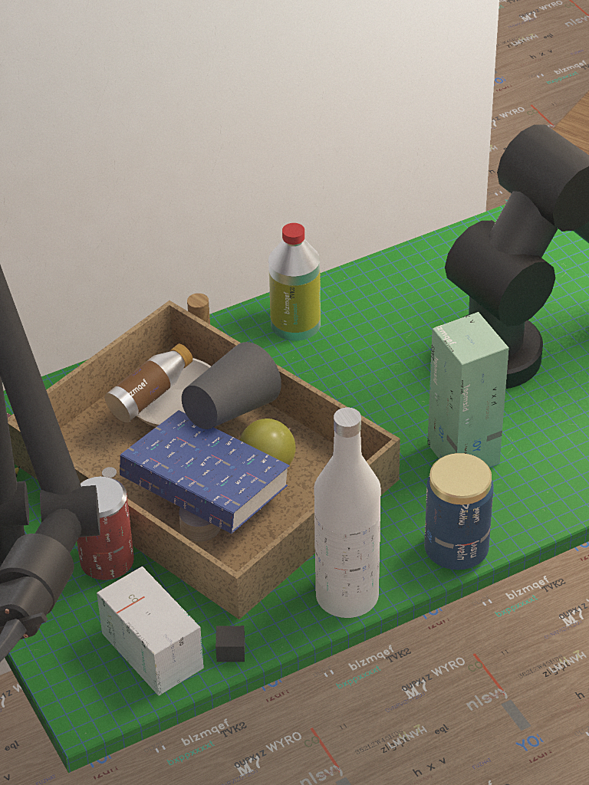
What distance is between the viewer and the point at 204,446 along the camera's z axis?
2.470m

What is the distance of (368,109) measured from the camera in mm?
3055

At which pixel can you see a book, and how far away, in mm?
(204, 471), 2431 mm

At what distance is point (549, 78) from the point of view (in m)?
4.721

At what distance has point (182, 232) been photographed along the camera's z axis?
119.12 inches

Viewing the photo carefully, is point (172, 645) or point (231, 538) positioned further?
point (231, 538)

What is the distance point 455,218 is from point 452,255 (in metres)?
0.762

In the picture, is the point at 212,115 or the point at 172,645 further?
the point at 212,115

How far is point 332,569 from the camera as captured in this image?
2305mm

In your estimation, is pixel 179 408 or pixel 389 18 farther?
pixel 389 18

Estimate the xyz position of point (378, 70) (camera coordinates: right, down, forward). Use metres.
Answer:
(0.128, -0.491, 3.014)

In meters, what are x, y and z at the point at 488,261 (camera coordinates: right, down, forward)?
(0.248, -0.168, 2.526)

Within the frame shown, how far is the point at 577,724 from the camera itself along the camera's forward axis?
11.089 ft

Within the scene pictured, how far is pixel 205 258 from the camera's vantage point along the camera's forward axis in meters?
3.085

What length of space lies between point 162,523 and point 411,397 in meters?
0.430

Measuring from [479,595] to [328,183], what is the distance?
34.96 inches

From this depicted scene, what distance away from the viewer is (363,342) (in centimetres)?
270.4

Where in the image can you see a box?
(467, 389)

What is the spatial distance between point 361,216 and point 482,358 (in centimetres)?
85.8
